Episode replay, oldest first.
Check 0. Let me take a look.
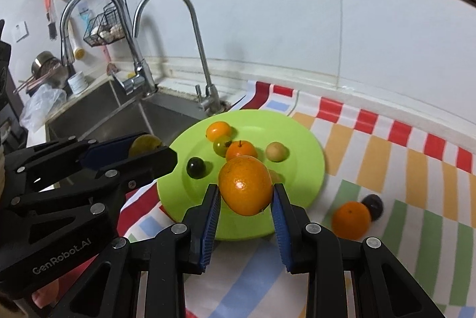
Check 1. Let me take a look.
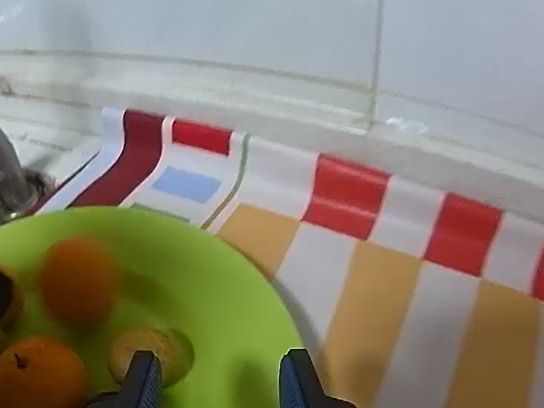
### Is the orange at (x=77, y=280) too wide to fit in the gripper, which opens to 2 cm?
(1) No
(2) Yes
2

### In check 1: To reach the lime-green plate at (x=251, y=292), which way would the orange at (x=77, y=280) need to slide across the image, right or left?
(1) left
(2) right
2

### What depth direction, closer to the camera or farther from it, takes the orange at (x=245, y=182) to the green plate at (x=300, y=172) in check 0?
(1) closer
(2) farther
2

